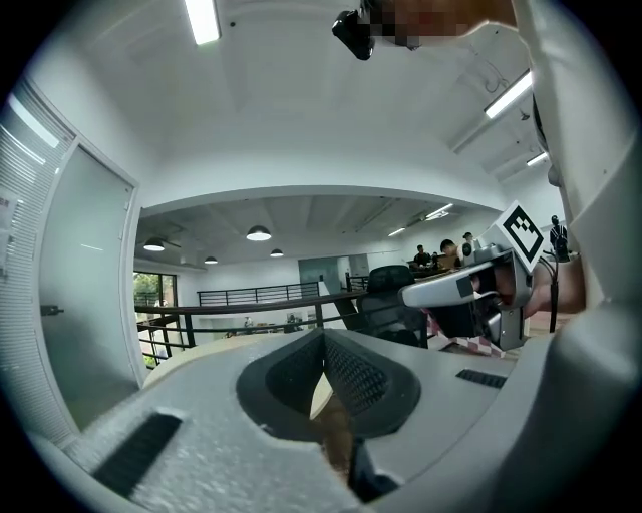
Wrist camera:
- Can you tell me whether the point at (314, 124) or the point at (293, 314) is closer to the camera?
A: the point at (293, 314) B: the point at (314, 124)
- B
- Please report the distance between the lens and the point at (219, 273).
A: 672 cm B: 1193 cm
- A
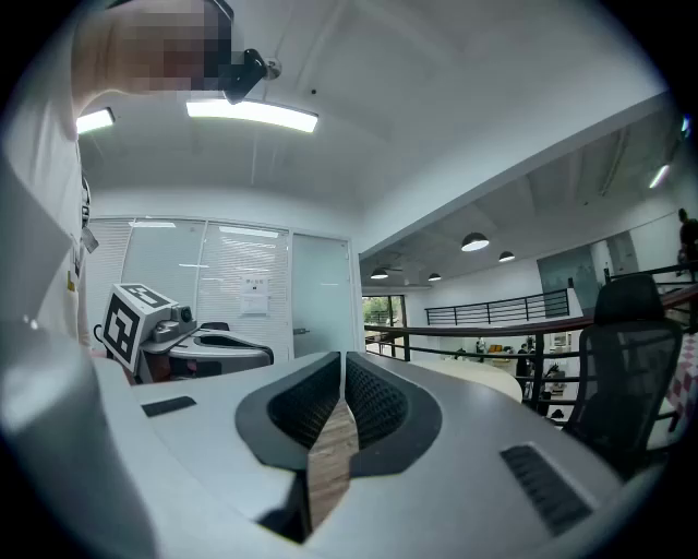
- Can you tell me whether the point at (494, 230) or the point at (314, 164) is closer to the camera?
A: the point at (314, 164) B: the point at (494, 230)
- A
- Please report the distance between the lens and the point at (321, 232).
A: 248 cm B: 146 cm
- A
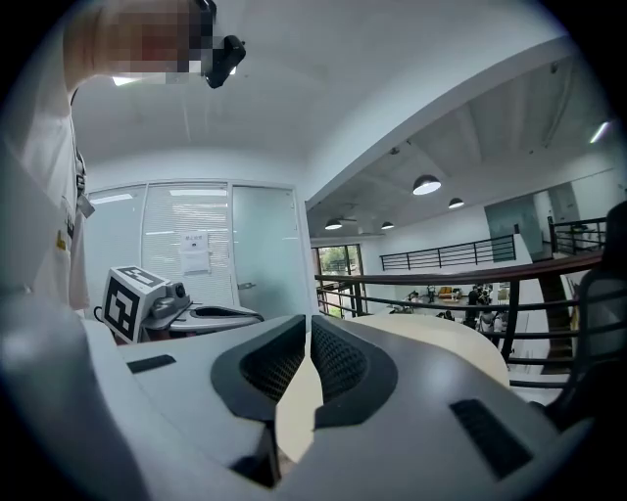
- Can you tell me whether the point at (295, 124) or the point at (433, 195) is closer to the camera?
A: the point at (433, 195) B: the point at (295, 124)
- B
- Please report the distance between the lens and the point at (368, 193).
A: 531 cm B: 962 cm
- A
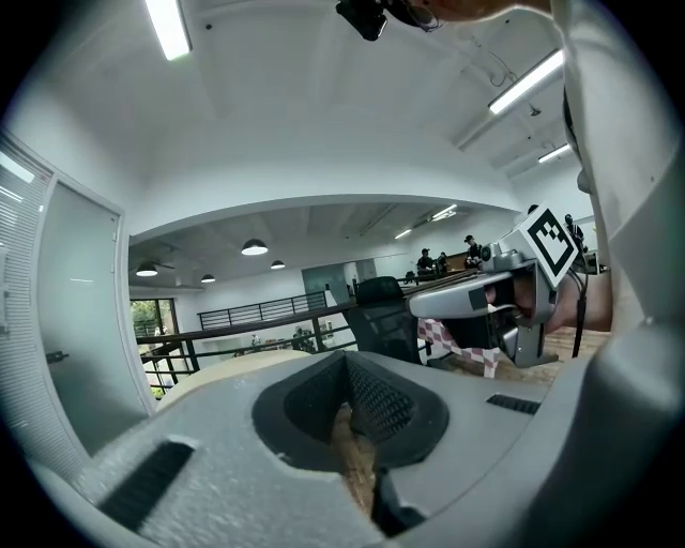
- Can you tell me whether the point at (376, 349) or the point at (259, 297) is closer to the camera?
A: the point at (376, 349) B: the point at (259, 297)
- A
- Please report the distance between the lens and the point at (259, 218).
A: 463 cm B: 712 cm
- A
